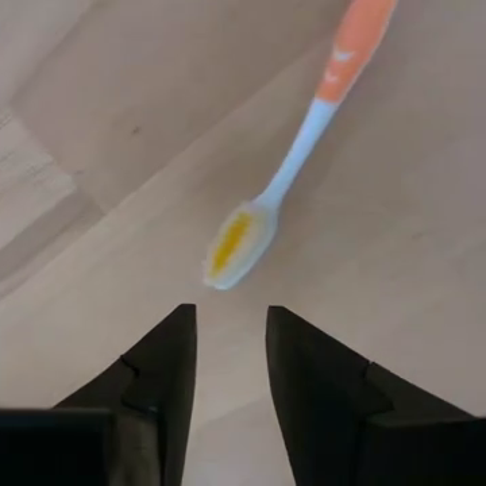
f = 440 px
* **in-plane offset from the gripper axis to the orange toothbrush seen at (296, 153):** right by 22 millimetres, then up by 37 millimetres
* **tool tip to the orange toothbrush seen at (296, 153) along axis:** 35 millimetres
